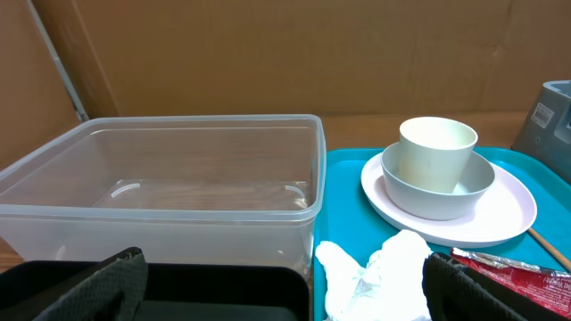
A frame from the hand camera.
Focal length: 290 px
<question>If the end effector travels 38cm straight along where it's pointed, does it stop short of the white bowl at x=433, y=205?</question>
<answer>Nope</answer>
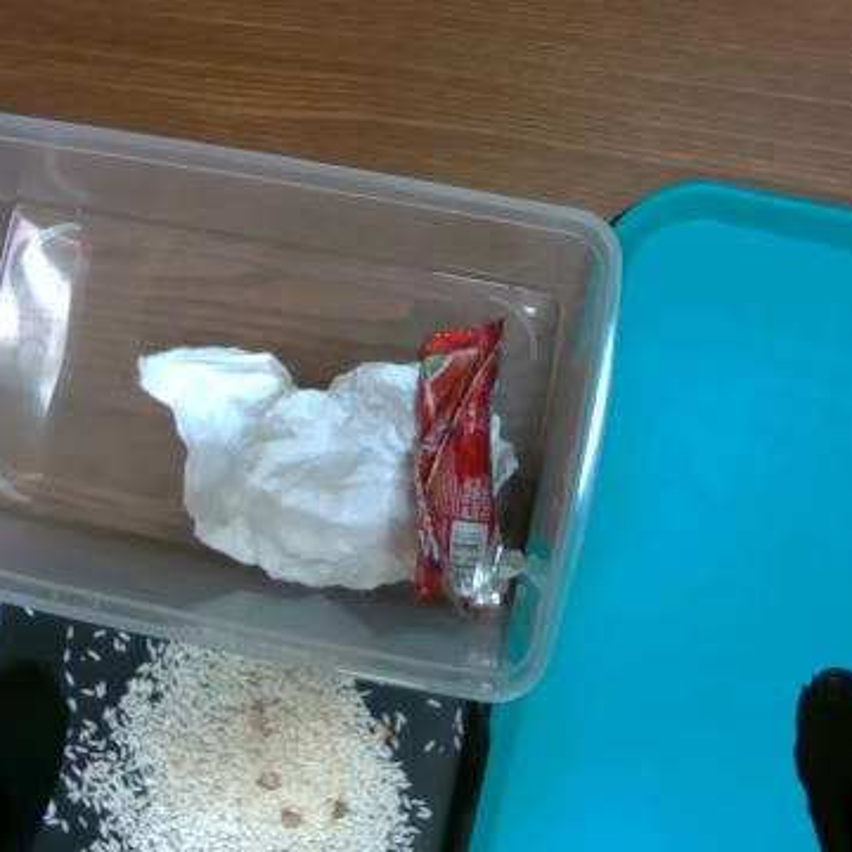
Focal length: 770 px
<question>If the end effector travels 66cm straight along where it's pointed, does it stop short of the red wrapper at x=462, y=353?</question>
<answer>Nope</answer>
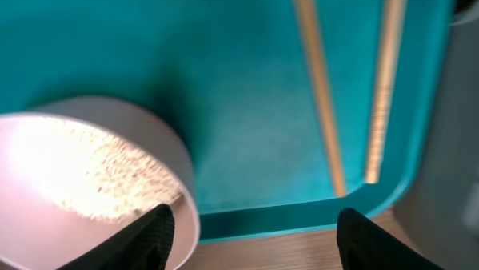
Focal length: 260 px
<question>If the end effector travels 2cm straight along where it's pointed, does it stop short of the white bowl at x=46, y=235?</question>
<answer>Yep</answer>
